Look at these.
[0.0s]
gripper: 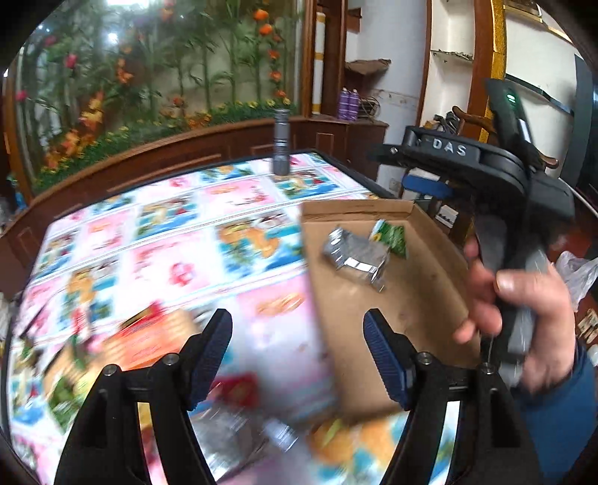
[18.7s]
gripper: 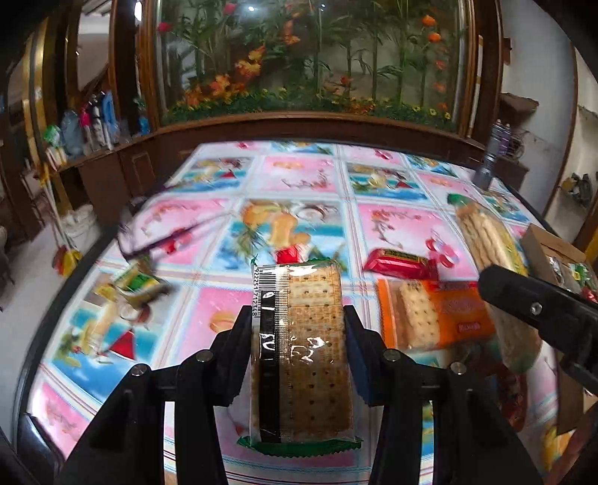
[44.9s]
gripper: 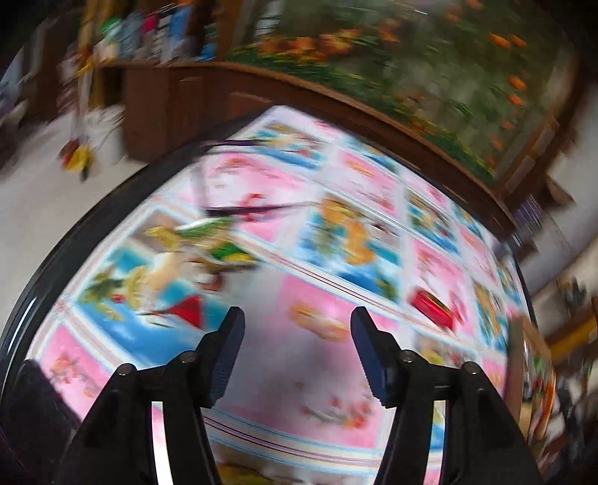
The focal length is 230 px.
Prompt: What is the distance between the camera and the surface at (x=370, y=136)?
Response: 1.01 m

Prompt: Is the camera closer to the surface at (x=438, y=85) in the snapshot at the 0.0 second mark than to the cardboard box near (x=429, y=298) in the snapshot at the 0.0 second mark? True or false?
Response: false

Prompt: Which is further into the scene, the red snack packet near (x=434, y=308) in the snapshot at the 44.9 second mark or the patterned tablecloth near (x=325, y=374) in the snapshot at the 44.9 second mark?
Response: the red snack packet

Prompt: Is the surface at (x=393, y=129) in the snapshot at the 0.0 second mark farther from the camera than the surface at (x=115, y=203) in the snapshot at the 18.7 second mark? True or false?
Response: true

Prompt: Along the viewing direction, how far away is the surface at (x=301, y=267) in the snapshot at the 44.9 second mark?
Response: 0.21 m

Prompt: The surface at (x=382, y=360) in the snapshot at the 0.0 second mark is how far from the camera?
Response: 0.08 m

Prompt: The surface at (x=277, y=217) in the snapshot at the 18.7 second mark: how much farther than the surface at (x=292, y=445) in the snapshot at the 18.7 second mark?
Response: 0.19 m

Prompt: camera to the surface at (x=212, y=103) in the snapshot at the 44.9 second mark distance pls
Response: 1.00 m

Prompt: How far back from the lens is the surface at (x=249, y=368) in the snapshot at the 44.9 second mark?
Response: 0.14 m

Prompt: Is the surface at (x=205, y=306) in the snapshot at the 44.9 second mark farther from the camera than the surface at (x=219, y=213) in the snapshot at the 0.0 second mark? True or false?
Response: false

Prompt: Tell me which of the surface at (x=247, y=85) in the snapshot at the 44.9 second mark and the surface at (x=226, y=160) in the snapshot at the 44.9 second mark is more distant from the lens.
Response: the surface at (x=247, y=85) in the snapshot at the 44.9 second mark

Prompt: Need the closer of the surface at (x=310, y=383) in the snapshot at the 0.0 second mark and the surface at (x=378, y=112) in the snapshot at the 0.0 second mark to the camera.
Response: the surface at (x=310, y=383) in the snapshot at the 0.0 second mark

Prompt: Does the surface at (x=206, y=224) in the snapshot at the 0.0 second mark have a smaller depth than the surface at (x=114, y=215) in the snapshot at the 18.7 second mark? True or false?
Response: true

